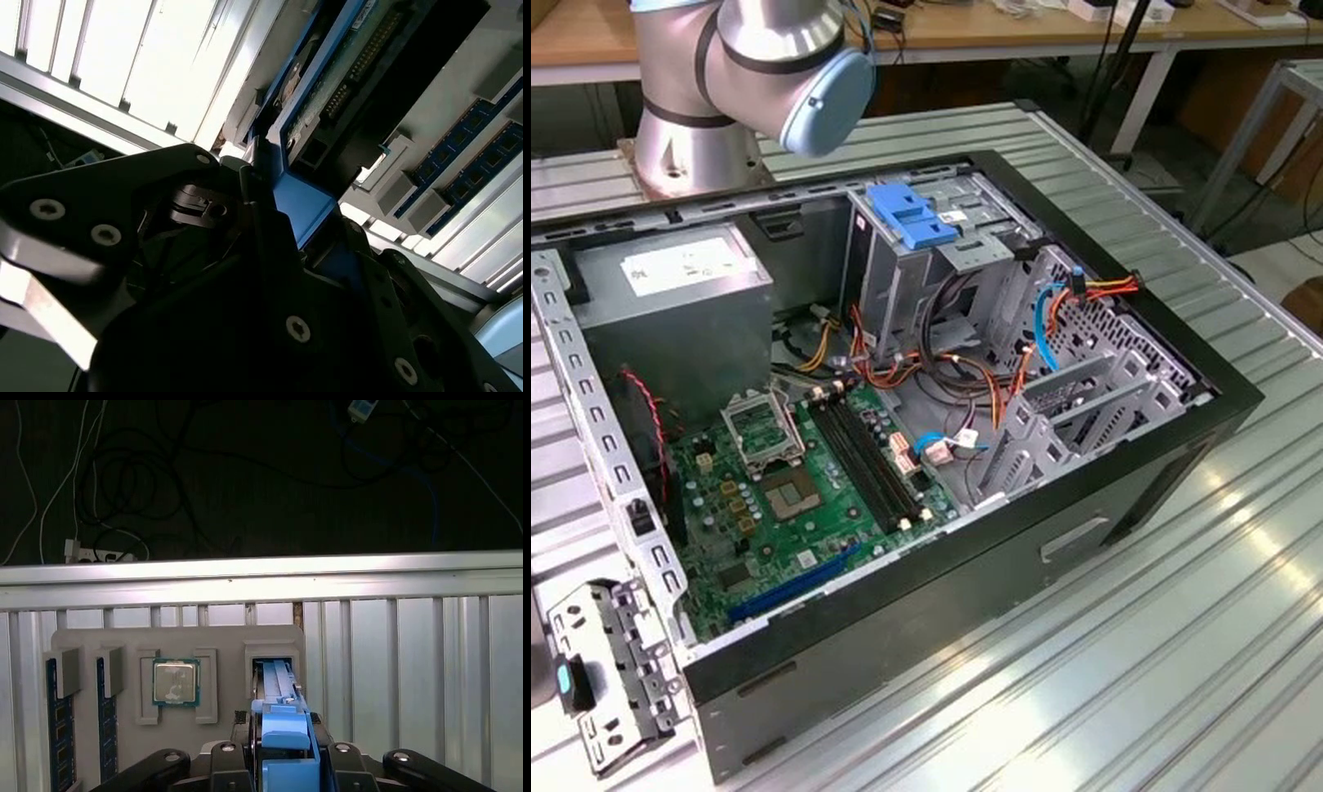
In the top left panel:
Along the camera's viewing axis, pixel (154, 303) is 64 millimetres out.
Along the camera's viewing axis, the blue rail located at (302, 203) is 121 millimetres out.
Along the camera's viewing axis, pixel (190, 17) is 224 millimetres out.
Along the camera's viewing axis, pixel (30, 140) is 1164 millimetres out.
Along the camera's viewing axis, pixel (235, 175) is 120 millimetres out.
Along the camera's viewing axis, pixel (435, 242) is 319 millimetres out.
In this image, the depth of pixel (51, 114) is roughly 259 millimetres.
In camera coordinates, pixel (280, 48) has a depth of 229 millimetres.
